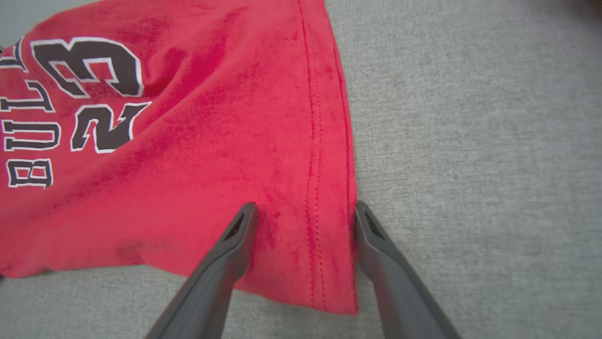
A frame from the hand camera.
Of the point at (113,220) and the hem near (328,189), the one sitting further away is the point at (113,220).
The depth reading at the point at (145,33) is 162 millimeters.
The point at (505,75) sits 99 millimeters from the camera.
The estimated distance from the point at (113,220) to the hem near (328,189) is 126 millimeters.
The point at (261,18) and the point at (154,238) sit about 146 millimeters from each other.
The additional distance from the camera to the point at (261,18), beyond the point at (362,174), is 45 millimeters.
